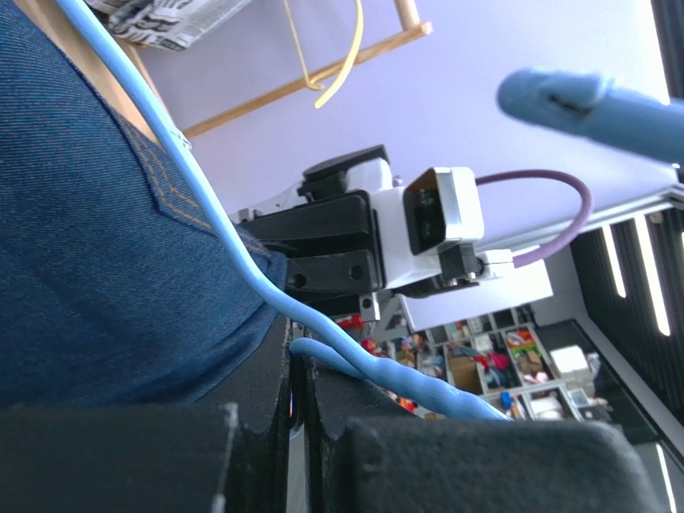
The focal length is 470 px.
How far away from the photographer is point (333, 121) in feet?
3.088

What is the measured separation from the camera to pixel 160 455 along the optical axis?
31 millimetres

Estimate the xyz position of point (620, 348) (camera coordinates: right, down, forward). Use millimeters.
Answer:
(2818, 941, 4936)

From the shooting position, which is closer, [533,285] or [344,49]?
[344,49]

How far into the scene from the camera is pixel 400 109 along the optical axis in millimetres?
917

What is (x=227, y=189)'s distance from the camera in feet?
3.335

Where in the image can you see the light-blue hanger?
[386, 375]

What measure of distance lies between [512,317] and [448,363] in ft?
3.018

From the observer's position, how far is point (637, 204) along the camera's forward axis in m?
0.914

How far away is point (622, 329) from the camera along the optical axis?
193.67 inches

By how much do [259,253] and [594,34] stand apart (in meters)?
0.857

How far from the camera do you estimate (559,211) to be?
936mm

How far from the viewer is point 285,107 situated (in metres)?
0.944

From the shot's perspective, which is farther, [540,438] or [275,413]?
[275,413]

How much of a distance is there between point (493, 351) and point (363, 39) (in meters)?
5.215

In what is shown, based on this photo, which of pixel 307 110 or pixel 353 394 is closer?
pixel 353 394

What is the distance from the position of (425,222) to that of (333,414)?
19.8 centimetres

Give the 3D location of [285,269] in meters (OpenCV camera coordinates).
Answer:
(-0.031, 0.007, 0.253)
